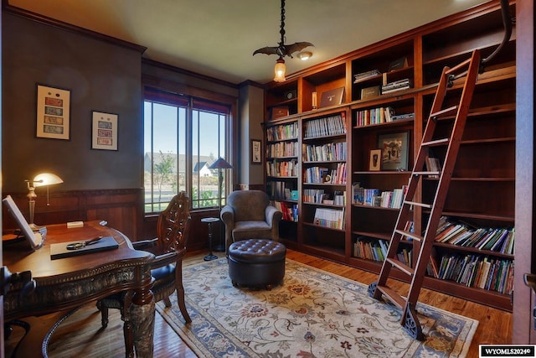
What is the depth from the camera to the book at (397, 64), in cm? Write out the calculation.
Edges: (388, 67), (408, 62)
Physical size across the line of sight ≈ 24.2 cm
Apparent size = √((408 − 388)² + (67 − 62)²) = 21 px
Focal length ≈ 260 px
Depth = focal length × physical size ÷ apparent size = 260 × 24.2 ÷ 21 = 299.6 cm
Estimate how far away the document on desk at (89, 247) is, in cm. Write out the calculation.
Edges: (50, 252), (118, 242)
Physical size across the line of sight ≈ 40.0 cm
Apparent size = √((118 − 50)² + (252 − 242)²) = 69 px
Depth = focal length × physical size ÷ apparent size = 260 × 40.0 ÷ 69 = 150.7 cm
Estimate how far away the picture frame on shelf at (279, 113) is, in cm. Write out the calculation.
Edges: (269, 114), (289, 110)
Physical size across the line of sight ≈ 32.3 cm
Apparent size = √((289 − 269)² + (114 − 110)²) = 20 px
Depth = focal length × physical size ÷ apparent size = 260 × 32.3 ÷ 20 = 419.9 cm
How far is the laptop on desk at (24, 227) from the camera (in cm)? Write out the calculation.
Edges: (8, 195), (41, 246)
Physical size across the line of sight ≈ 36.5 cm
Apparent size = √((41 − 8)² + (246 − 195)²) = 61 px
Depth = focal length × physical size ÷ apparent size = 260 × 36.5 ÷ 61 = 155.6 cm
